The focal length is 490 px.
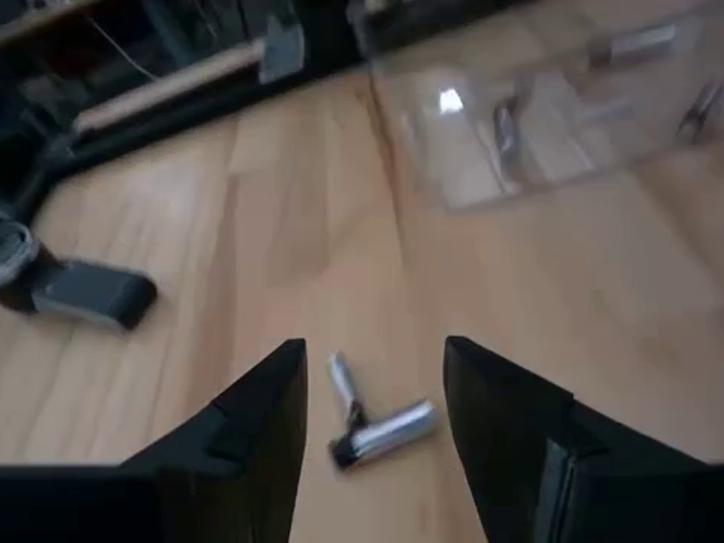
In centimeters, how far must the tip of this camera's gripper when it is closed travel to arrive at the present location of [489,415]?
3.4

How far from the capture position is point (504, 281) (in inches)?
10.34

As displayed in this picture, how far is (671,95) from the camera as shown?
12.40 inches

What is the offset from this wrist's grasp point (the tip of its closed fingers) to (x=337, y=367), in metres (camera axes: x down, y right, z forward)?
(0.029, -0.014, 0.141)

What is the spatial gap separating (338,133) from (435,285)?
19.9cm

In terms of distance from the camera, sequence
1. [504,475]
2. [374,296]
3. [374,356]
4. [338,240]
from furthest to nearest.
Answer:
[338,240] → [374,296] → [374,356] → [504,475]

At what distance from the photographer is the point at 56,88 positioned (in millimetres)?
3159

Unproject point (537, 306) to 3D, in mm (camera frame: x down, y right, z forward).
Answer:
(17, 86, 247)

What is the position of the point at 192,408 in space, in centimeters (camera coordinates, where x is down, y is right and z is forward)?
(7.8, -9.7, 27.1)

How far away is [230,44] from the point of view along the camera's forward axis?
10.211 feet

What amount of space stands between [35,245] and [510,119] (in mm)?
373

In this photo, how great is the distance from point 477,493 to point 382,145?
0.325 meters

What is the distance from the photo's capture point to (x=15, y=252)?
1.183 ft

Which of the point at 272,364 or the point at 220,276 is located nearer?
the point at 272,364

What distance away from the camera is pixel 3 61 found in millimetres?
2730

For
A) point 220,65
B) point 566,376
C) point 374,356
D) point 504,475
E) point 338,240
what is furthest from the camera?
point 220,65

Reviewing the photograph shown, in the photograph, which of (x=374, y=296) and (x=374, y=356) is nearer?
(x=374, y=356)

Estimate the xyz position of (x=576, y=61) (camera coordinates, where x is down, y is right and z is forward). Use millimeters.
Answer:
(-155, 157, 372)

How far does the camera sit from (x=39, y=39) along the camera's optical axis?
9.510ft

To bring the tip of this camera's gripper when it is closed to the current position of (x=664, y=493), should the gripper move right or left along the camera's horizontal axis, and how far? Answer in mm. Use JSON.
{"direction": "right", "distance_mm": 26}

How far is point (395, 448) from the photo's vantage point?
0.723ft

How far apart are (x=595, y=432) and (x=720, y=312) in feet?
0.636

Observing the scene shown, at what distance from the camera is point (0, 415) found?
0.318 m

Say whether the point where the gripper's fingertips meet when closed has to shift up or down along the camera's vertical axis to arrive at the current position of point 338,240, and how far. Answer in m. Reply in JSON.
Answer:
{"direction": "up", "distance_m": 0.041}

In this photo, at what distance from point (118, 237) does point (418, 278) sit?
29.1 centimetres

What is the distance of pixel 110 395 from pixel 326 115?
29.5 cm

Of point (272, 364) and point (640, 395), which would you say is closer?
point (272, 364)
